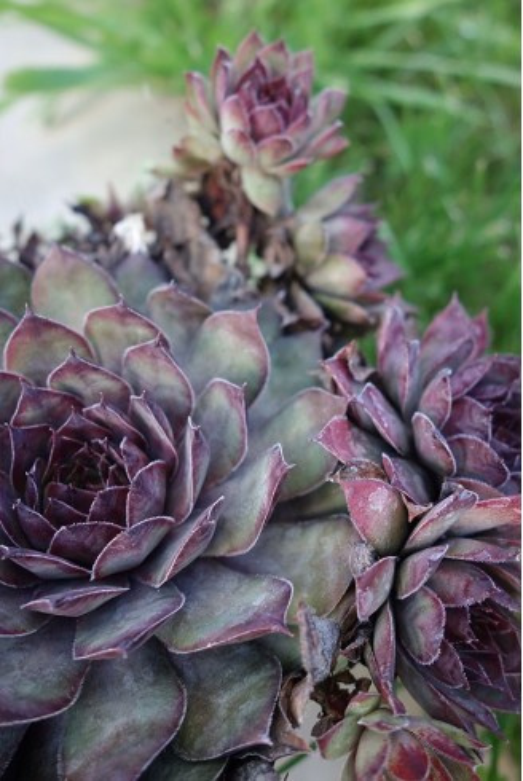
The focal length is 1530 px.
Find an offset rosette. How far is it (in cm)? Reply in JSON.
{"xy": [260, 118], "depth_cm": 34.0}
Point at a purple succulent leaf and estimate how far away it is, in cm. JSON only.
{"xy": [225, 608], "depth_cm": 28.8}
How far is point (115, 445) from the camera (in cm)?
30.4
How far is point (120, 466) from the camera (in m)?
0.303
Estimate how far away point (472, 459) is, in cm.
30.7
